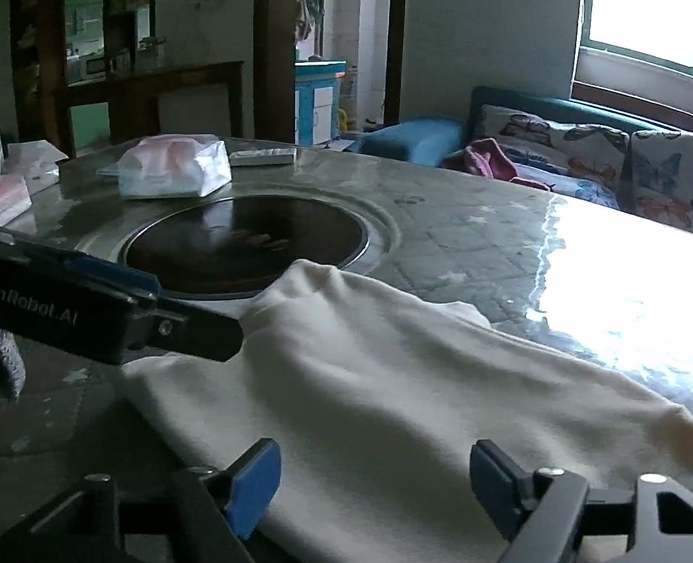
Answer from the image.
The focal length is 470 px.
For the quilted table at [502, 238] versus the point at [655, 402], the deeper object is the quilted table at [502, 238].
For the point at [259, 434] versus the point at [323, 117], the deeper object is the point at [323, 117].
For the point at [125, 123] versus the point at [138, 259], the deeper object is the point at [125, 123].
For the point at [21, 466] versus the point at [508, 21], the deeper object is the point at [508, 21].
